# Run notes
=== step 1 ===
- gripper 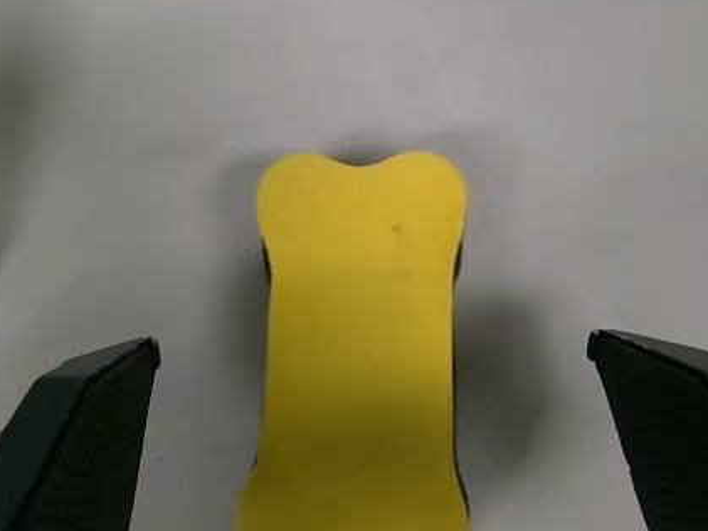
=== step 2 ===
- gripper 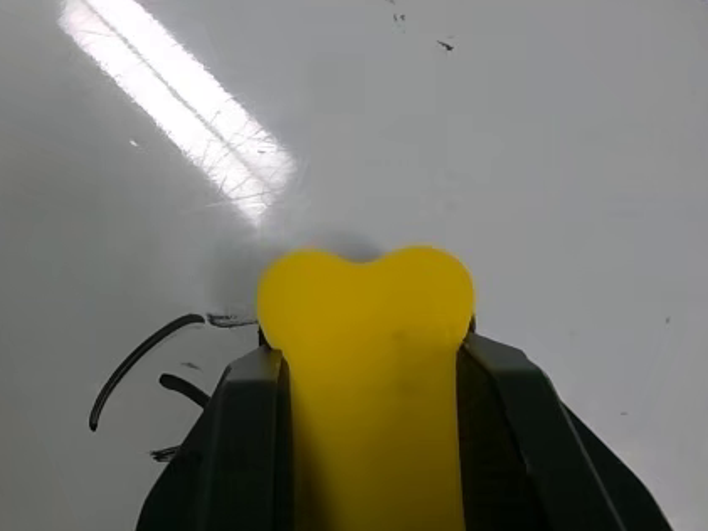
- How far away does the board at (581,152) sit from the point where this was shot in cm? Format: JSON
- {"estimate_cm": 11.6}
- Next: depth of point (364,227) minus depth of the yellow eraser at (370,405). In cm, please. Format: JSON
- {"estimate_cm": 2.5}
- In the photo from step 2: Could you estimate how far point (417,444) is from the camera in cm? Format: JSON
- {"estimate_cm": 8.5}
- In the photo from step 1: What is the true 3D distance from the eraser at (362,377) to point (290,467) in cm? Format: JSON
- {"estimate_cm": 1.8}
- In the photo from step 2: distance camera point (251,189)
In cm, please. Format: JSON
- {"estimate_cm": 10.9}
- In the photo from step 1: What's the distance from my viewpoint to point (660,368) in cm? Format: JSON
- {"estimate_cm": 8.7}
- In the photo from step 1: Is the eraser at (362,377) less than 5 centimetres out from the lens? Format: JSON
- {"estimate": false}
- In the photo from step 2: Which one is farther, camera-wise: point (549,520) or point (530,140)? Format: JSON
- {"estimate": "point (530,140)"}
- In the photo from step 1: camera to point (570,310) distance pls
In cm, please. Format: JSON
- {"estimate_cm": 12.4}
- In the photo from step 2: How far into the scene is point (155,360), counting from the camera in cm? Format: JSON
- {"estimate_cm": 10.4}
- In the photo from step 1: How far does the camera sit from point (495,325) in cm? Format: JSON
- {"estimate_cm": 12.3}
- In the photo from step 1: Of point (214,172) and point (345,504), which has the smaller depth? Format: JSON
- {"estimate": "point (345,504)"}
